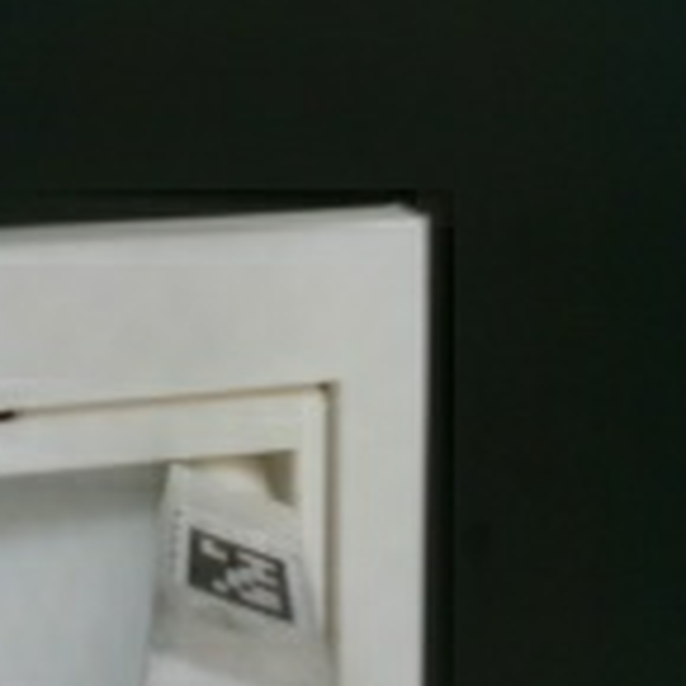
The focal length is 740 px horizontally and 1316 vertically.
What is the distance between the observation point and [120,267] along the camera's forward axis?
0.163 meters

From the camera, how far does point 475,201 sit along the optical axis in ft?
0.667

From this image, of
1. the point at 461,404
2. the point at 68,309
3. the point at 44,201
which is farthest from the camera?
the point at 461,404

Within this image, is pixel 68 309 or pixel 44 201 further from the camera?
pixel 44 201

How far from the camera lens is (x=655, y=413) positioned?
0.218m

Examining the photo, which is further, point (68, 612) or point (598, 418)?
point (598, 418)

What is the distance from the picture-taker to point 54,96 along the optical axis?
18.3 centimetres

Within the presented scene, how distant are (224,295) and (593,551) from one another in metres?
0.119

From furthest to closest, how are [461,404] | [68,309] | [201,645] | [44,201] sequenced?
1. [461,404]
2. [44,201]
3. [68,309]
4. [201,645]

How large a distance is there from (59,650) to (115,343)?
0.199 ft

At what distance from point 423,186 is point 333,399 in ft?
0.155

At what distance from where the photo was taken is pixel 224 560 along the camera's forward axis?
0.140 meters

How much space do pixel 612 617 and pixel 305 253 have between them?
117mm

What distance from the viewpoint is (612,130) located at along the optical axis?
208 mm

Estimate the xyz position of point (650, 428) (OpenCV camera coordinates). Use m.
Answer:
(0.088, 0.014, 0.218)

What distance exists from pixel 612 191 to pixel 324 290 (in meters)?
0.088

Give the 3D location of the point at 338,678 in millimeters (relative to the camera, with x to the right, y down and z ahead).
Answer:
(-1, 46, 180)

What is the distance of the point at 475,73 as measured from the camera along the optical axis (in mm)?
200

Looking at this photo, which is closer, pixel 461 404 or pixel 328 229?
pixel 328 229

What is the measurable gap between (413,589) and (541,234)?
6.8 cm

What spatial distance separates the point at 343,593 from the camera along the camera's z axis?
179 mm

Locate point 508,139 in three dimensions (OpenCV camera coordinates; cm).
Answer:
(4.4, -3.0, 20.3)

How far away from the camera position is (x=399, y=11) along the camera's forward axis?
7.68 inches
